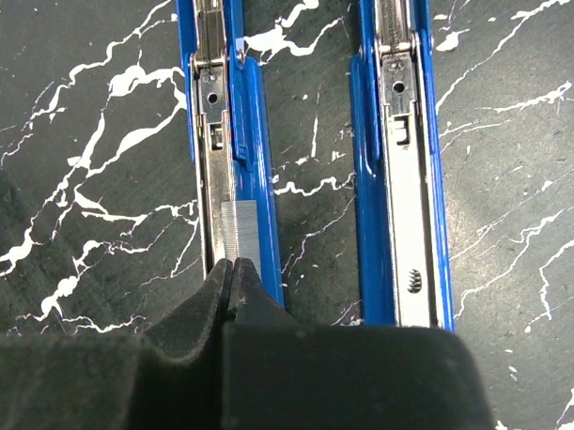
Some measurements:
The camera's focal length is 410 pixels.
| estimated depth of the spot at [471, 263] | 0.176 metres |
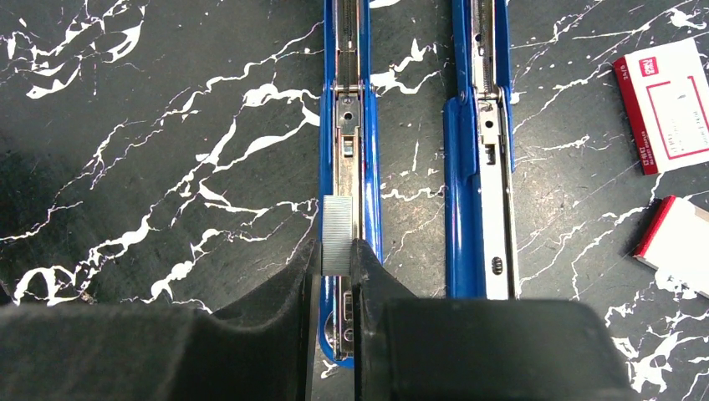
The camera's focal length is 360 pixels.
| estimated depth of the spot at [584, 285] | 0.202 metres |
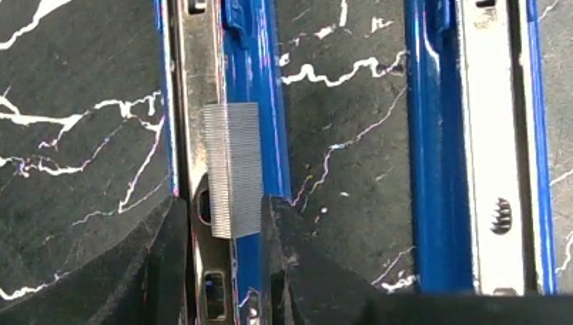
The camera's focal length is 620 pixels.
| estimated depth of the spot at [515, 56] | 0.148 metres |
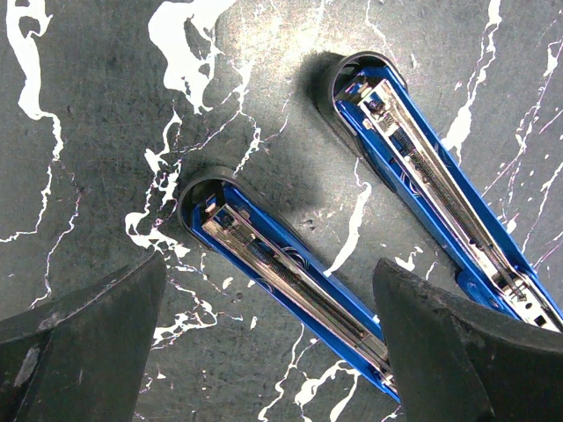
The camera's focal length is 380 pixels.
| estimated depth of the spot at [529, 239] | 0.215 metres |
